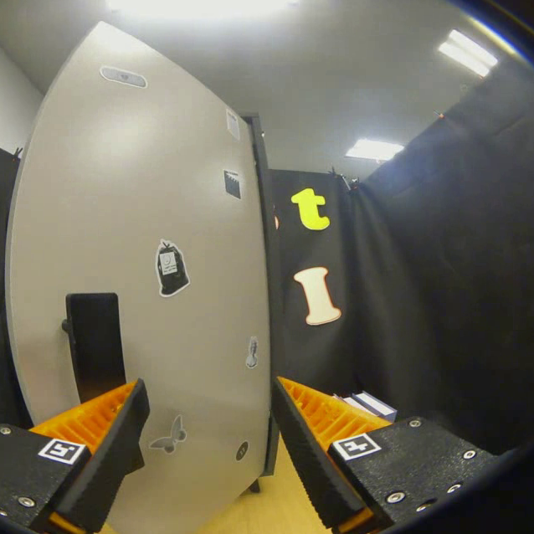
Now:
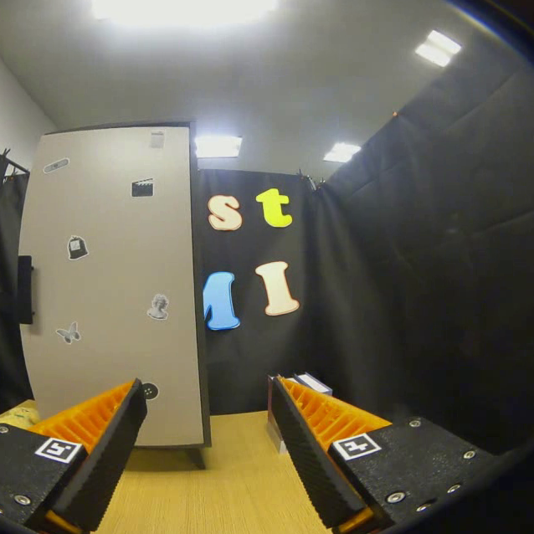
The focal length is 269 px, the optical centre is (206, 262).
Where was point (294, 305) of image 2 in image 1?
[335, 313]
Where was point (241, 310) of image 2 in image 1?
[282, 319]
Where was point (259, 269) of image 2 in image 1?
[297, 276]
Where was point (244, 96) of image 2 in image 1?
[265, 92]
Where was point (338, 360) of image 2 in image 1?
[380, 372]
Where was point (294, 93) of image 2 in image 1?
[315, 88]
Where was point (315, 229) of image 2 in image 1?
[354, 232]
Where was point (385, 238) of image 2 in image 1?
[431, 245]
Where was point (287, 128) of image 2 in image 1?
[308, 124]
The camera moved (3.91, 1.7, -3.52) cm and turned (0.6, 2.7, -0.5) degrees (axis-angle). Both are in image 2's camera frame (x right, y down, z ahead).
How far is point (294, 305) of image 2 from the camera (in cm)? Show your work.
Match in image 1: (335, 313)
Lens distortion: too large to triangulate
Depth by eye ≈ 43.2 cm
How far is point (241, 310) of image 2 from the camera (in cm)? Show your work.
Match in image 1: (282, 319)
Lens distortion: too large to triangulate
Depth by eye ≈ 43.2 cm
